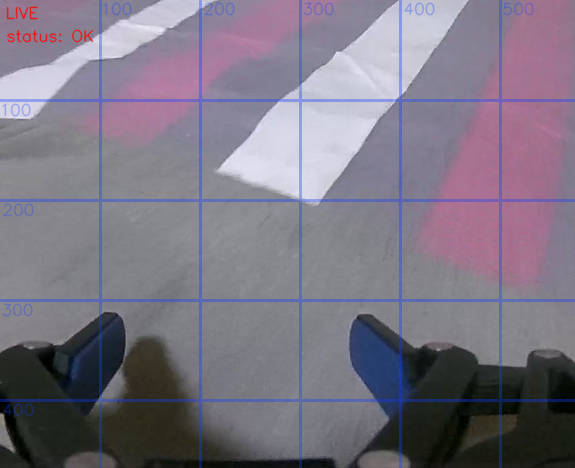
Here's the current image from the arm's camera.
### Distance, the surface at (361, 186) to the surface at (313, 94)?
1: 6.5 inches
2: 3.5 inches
2

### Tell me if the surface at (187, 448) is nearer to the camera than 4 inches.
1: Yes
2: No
2

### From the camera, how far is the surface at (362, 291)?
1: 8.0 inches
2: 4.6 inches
1

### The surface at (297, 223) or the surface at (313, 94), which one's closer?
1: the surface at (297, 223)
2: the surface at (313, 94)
1

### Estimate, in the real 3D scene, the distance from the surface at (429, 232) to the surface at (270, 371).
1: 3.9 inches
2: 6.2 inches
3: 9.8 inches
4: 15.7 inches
1

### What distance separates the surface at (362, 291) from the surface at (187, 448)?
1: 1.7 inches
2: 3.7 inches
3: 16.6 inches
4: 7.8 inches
2

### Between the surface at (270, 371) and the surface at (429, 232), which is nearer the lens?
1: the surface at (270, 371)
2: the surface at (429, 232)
1

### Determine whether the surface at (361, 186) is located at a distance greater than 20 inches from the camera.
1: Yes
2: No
2

